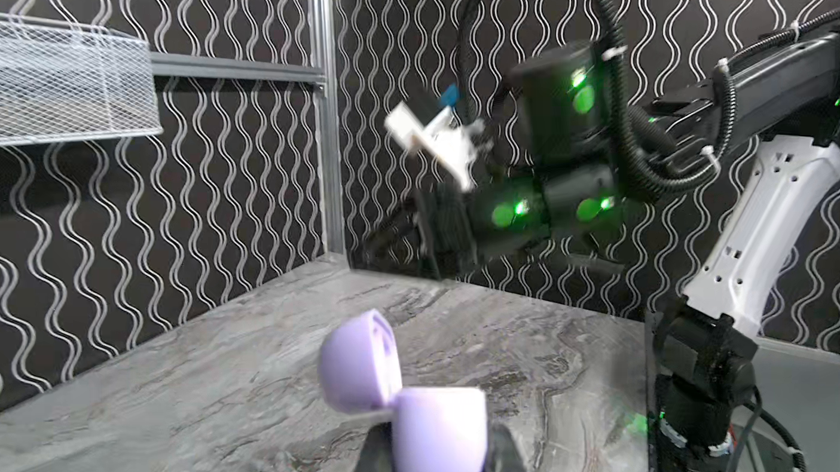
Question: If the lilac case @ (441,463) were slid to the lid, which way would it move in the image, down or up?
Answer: up

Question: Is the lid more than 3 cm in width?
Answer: Nope.

